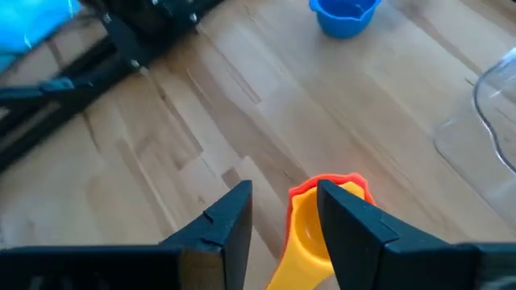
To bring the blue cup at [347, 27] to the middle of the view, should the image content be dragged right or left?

Left.

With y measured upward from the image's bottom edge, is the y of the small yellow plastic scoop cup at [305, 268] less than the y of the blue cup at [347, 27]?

Yes.

